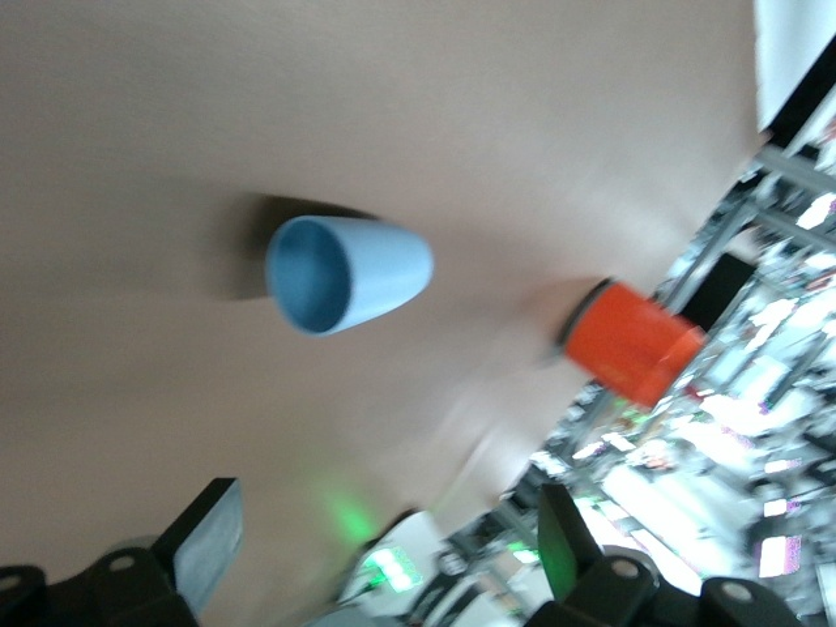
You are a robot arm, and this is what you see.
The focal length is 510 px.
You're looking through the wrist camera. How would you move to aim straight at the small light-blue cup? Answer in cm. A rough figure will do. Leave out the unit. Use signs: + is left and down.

+6, -8

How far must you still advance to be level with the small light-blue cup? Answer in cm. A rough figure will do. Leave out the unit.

18

